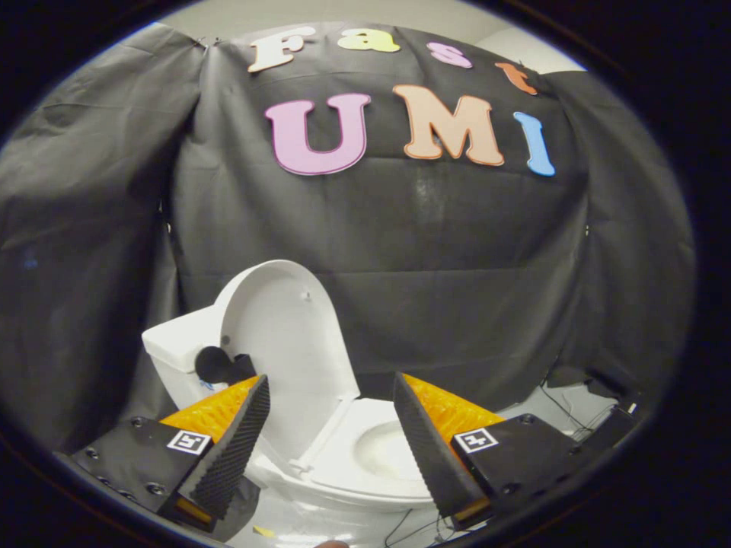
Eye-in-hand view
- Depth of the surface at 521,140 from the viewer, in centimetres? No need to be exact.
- ~62 cm
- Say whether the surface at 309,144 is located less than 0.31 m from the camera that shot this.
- no
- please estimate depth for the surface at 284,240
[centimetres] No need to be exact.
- ~67 cm
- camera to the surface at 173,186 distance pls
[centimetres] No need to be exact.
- ~58 cm
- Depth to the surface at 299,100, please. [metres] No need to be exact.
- ~0.56 m
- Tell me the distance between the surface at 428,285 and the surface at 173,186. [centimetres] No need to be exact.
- ~90 cm
